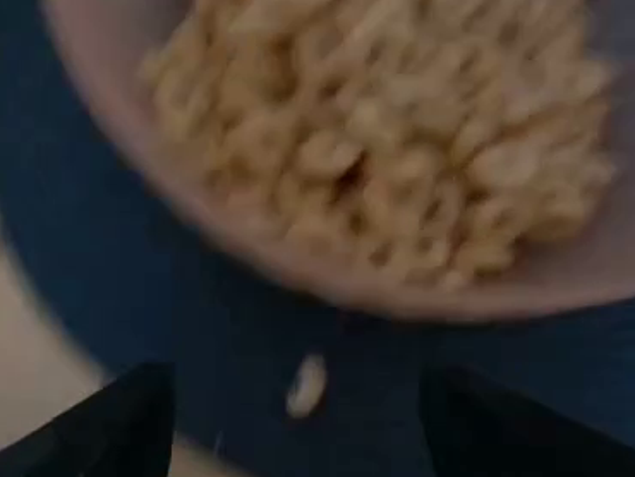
Please check if the fingers are aligned to the pink bowl at (392, 134) within 2cm. Return JSON.
Answer: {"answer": false}
Quick check: fingertips to the pink bowl at (392, 134), along the approach axis, how far, in centimetres? Return JSON.
Answer: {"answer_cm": 4.1}
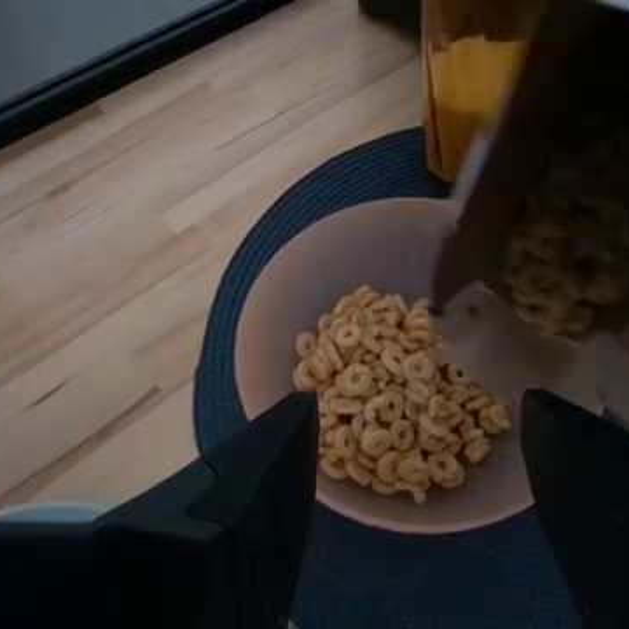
Quick check: fingertips to the pink bowl at (390, 393), along the approach axis, how far, in centimetres? Return JSON.
Answer: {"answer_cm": 15.6}
